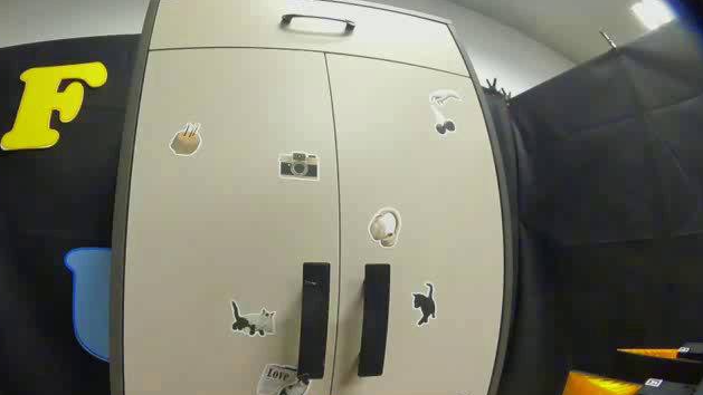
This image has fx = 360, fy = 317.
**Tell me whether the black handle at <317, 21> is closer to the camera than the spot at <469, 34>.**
Yes

